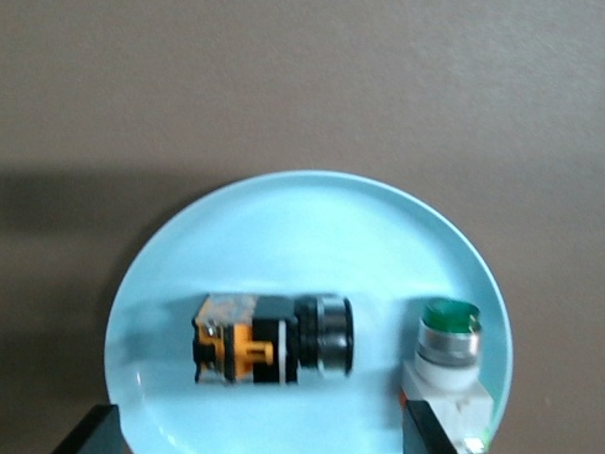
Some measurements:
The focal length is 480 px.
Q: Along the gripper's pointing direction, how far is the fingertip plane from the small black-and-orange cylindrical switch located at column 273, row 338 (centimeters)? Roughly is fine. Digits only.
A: 3
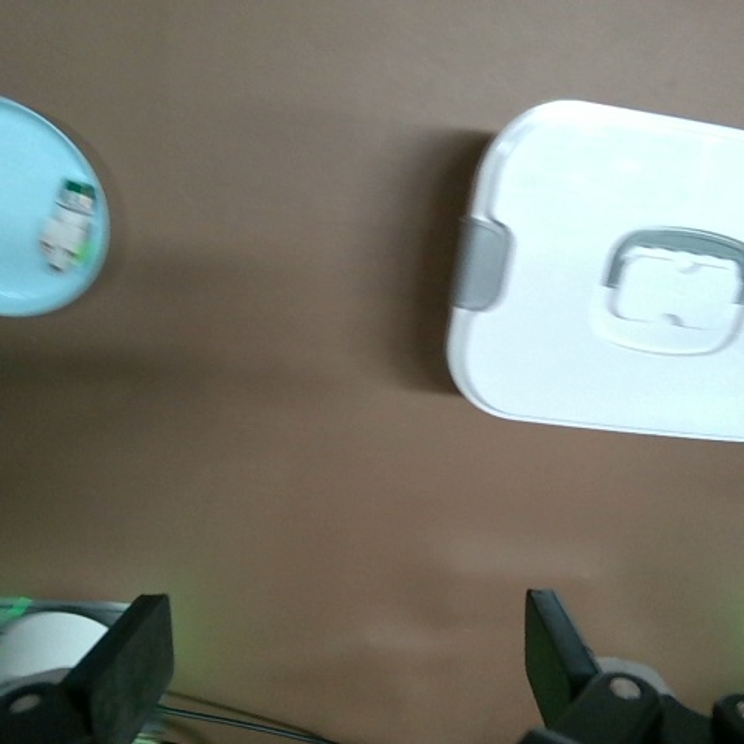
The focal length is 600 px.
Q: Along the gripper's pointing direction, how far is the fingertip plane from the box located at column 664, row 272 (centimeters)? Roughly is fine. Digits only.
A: 30
